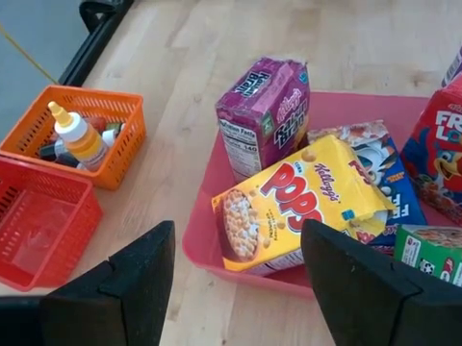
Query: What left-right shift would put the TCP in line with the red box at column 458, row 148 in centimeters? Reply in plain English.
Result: For the red box at column 458, row 148: 17.0cm to the right.
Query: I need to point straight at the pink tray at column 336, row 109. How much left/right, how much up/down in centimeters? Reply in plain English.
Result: The move is 11.4cm to the right and 1.4cm up.
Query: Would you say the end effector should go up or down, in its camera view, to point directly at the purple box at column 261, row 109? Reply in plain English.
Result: Shift up.
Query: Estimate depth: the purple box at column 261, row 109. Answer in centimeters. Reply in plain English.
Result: Looks like 22.4cm.
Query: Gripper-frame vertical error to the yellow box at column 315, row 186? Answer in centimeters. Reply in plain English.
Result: The TCP, moving up or down in the end effector's frame to center on the yellow box at column 315, row 186, needs to go 3.1cm down.
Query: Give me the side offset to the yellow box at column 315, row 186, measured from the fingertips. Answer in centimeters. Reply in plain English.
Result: 6.9cm to the right to line up with the yellow box at column 315, row 186.
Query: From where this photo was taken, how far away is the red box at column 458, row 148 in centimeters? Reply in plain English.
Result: Somewhere near 22.2cm.
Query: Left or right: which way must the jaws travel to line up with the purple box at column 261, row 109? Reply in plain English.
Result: Right.
